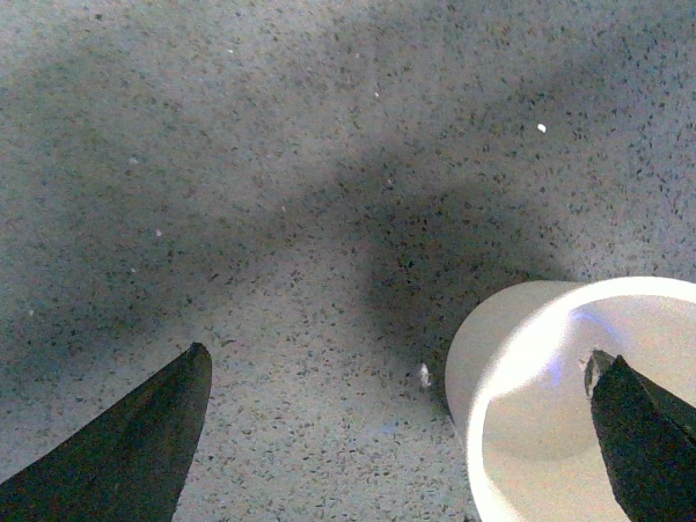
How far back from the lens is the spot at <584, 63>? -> 8.3 inches
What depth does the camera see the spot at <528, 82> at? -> 8.3 inches
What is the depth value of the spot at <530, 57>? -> 8.3 inches
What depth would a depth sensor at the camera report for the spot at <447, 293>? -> 8.1 inches
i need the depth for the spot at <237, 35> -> 8.8 inches
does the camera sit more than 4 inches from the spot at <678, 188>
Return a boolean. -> true
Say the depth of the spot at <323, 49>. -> 8.7 inches
